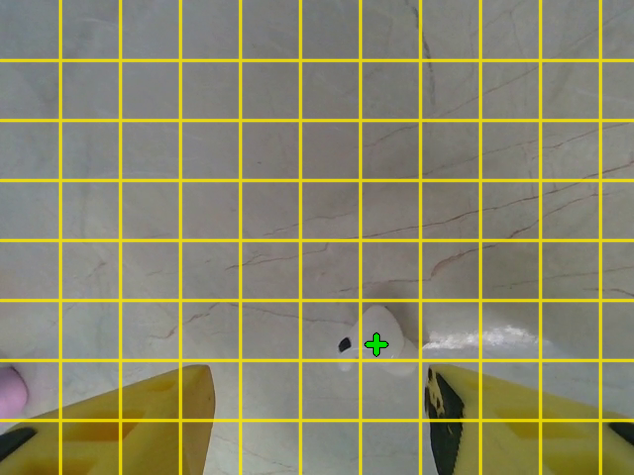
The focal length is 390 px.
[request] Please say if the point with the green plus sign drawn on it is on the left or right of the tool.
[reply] Right.
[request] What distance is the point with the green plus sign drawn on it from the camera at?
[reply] 114 mm.
